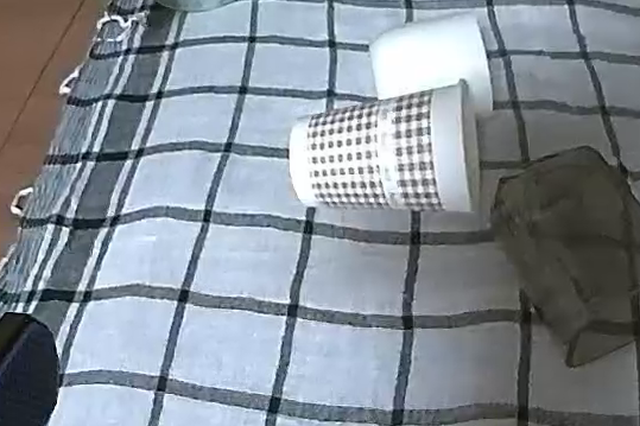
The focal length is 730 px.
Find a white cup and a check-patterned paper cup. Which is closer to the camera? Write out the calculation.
White cup: at (433, 52), depth ≈ 40.7 cm
Check-patterned paper cup: at (394, 154), depth ≈ 36.1 cm
Comparison: 36.1 < 40.7
Closer to the camera: check-patterned paper cup
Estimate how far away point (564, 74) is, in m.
0.472
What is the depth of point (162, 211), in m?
0.417
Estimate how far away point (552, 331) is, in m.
0.344
